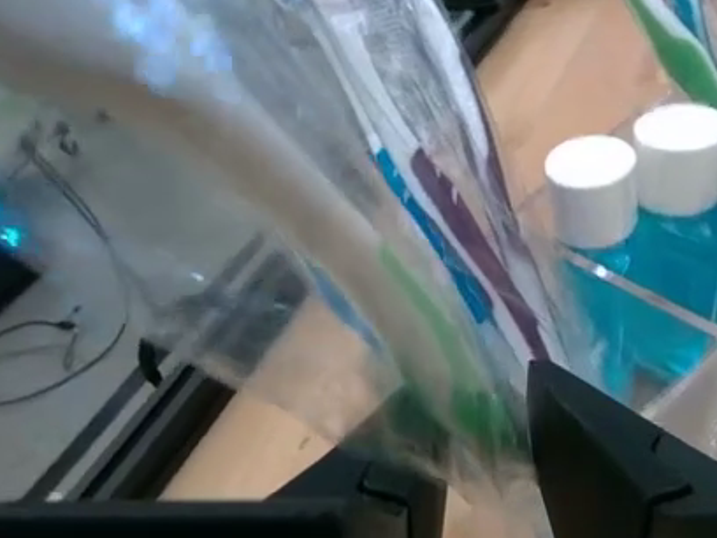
> The toothbrush at <684, 57> sits on which side of the fingers, left or right?
right
> Vertically, in the tool's frame, how far is it from the tool tip's line to the toothbrush at <684, 57> in mm? No need to be exact. Count down as positive.
-60
> Give me the depth of the toothbrush at <684, 57>. (Unit: mm) No need to be exact.
150
